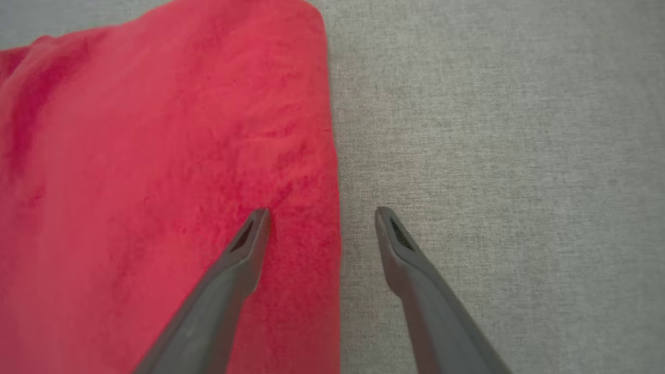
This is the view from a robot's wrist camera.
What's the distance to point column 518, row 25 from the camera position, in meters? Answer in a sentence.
From the lens, point column 518, row 25 is about 0.148 meters away.
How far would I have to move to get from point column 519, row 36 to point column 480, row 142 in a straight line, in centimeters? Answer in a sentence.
Measured point to point, point column 519, row 36 and point column 480, row 142 are 6.9 centimeters apart.
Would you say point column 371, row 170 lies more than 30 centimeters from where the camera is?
no
